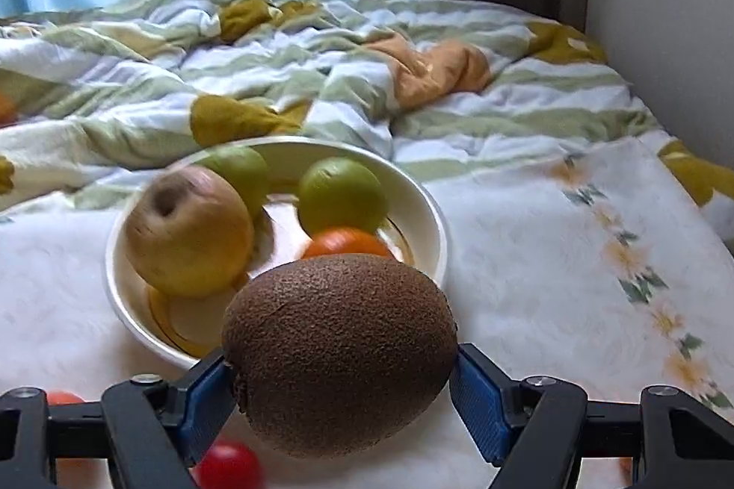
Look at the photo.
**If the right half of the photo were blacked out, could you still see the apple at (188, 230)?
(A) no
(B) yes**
B

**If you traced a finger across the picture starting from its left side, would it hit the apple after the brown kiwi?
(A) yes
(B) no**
B

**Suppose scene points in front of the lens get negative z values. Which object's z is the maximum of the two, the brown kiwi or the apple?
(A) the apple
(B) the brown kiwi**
B

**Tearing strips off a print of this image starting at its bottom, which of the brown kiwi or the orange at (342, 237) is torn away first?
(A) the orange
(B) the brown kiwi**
B

